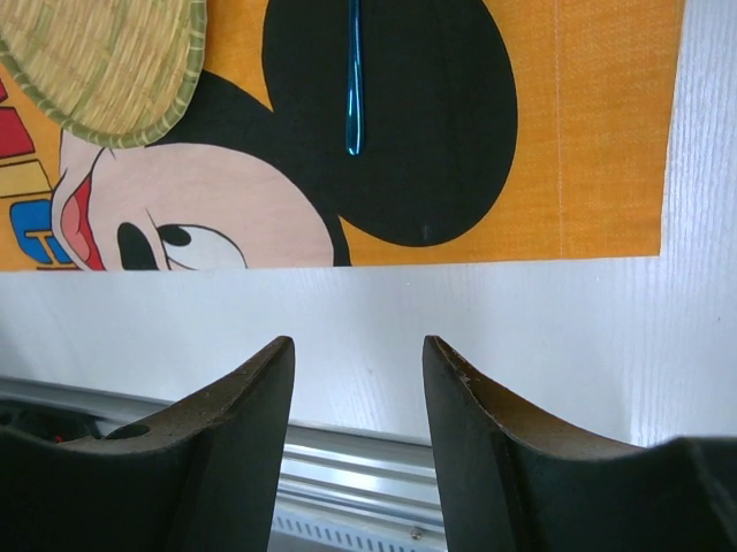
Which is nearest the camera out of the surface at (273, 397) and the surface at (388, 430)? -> surface at (273, 397)
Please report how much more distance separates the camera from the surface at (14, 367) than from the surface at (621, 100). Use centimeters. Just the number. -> 33.0
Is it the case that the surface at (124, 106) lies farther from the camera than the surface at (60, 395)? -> no
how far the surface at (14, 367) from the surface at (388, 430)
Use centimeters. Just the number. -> 47.3
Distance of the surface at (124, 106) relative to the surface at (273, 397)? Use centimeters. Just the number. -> 26.0
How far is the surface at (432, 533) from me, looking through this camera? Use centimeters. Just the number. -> 38.2
